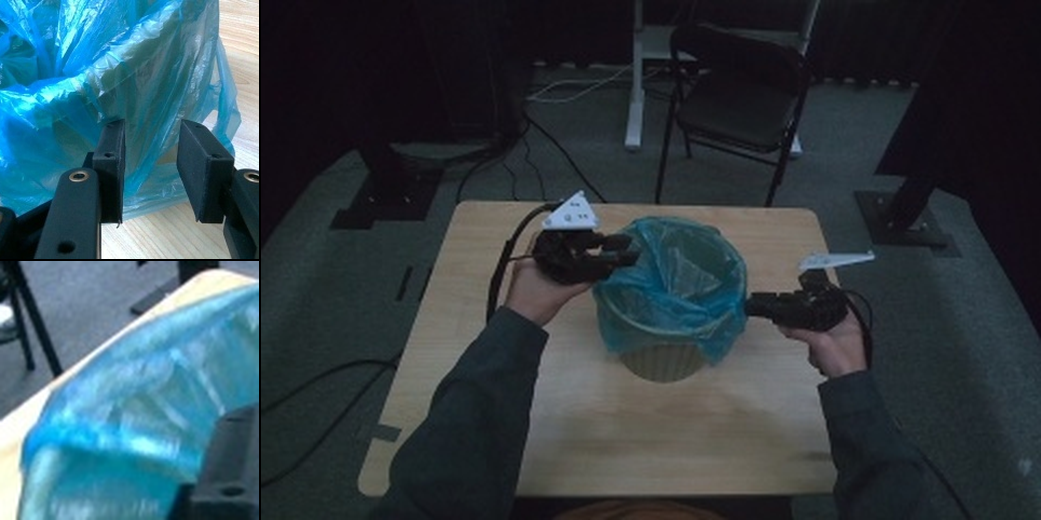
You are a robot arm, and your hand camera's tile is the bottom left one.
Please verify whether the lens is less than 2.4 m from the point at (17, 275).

Yes.

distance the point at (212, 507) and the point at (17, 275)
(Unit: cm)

approx 113.6 cm

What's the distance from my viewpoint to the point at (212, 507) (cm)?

I'd estimate 7.4 cm.

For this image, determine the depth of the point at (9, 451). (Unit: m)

Depth: 0.492 m.

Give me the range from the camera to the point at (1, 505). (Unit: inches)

Depth: 17.7 in.

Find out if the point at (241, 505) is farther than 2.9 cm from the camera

Yes.

